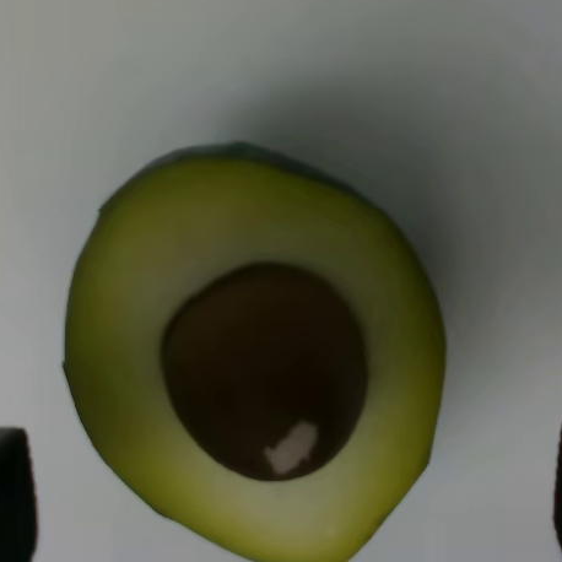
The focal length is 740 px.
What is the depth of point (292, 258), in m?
0.123
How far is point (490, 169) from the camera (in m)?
0.155
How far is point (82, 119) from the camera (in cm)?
16.8
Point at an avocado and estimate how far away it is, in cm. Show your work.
Position in the image: (254, 331)
Edge pixels: (78, 259), (431, 442)
Size in pixels = sqrt((431 - 78)^2 + (442 - 259)^2) = 398 px
True size ≈ 7.0 cm
Distance = focal length * true size / size in pixels = 740 * 7.0 / 398 = 13.0 cm
